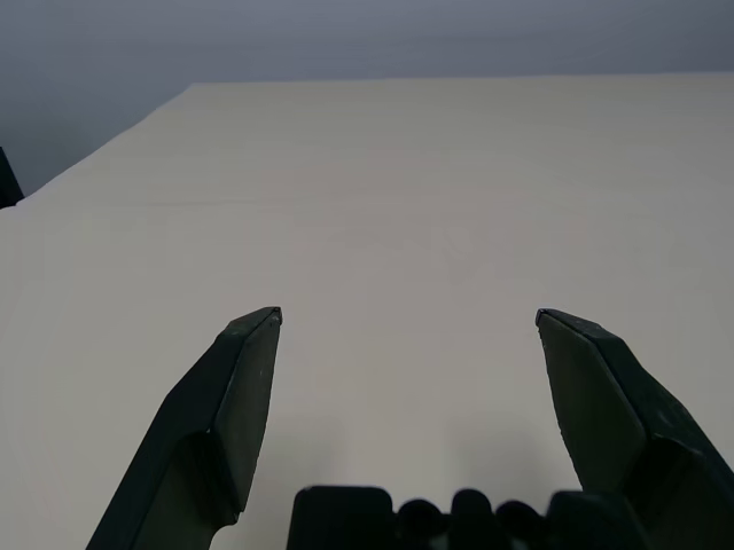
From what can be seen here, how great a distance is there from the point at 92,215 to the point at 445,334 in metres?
0.316

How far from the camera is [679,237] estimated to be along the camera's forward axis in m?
0.327

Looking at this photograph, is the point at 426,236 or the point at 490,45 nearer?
the point at 426,236

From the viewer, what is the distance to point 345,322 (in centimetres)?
24.8

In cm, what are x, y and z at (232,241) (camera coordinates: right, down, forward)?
(-9.8, -2.8, 33.1)

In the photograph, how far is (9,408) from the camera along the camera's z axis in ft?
0.654

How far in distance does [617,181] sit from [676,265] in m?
0.150

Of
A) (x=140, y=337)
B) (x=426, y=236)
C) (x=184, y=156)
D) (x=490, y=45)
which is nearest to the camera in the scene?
(x=140, y=337)

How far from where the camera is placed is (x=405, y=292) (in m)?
0.272

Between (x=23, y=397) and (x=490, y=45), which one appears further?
(x=490, y=45)

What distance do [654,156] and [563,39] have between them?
0.419 metres

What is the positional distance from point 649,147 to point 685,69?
0.447m

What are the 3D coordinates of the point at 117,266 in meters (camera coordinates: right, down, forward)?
(-0.168, -0.009, 0.304)

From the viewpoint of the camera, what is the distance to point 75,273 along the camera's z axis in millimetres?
298

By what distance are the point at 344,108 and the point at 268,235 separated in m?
0.394

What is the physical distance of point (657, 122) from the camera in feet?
1.862

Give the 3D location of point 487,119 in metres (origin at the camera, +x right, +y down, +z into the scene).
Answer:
(0.161, -0.212, 0.595)

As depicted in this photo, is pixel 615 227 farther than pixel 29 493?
Yes

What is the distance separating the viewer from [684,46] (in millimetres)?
772

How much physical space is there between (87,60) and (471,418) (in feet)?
3.361

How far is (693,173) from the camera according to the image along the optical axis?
0.430 metres

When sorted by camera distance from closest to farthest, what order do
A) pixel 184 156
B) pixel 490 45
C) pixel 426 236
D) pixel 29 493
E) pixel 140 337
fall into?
1. pixel 29 493
2. pixel 140 337
3. pixel 426 236
4. pixel 184 156
5. pixel 490 45

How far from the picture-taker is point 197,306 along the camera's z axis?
262mm
